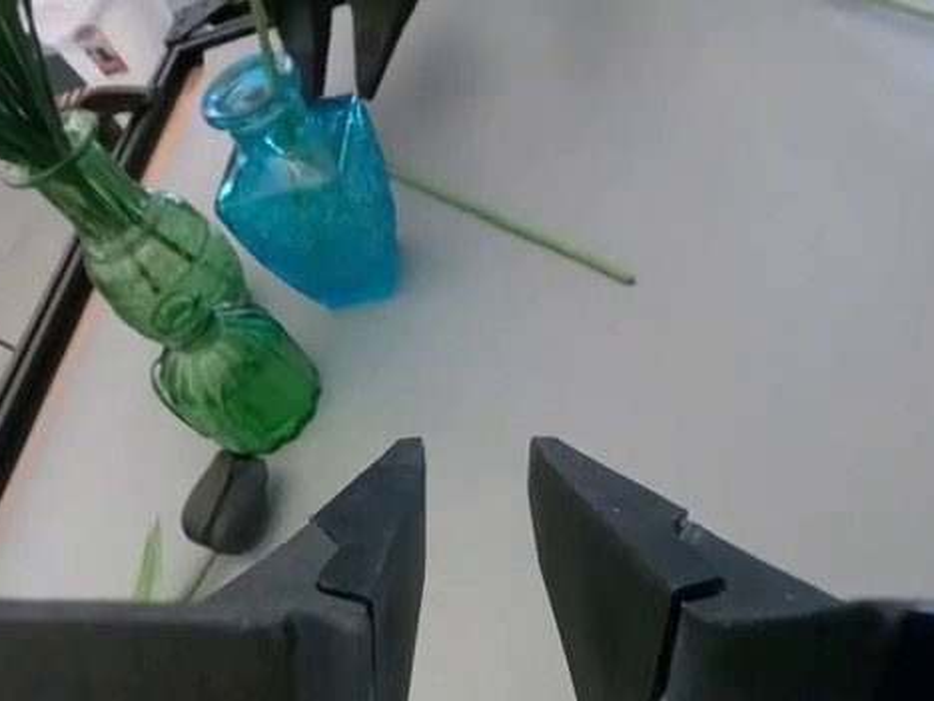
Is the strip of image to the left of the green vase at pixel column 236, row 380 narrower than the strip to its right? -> yes
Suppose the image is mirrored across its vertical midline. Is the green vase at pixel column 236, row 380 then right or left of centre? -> right
